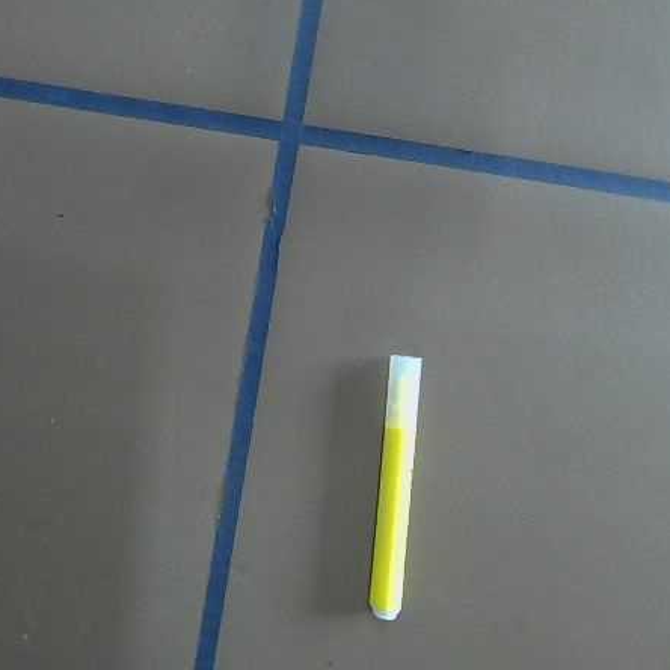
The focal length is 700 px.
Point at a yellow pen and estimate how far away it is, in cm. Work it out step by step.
Location: (405, 367)
Opposite edges: (384, 619), (406, 356)
Apparent size = sqrt((406 - 384)**2 + (619 - 356)**2) = 264 px
Physical size ~ 13.4 cm
Distance from the camera = focal length * physical size / apparent size = 700 * 13.4 / 264 = 35.5 cm
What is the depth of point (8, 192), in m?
0.360
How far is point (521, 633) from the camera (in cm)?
36.2
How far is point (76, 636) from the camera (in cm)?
36.4
